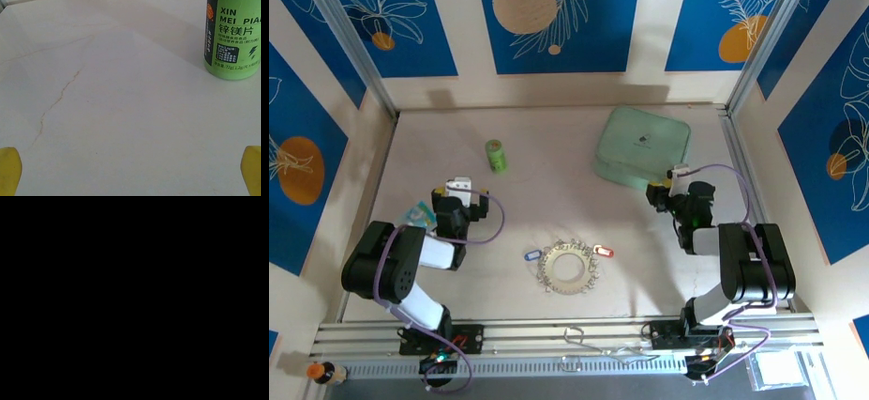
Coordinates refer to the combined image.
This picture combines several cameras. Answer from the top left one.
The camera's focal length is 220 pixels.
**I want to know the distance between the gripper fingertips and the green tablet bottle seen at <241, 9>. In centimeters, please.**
12.4 centimeters.

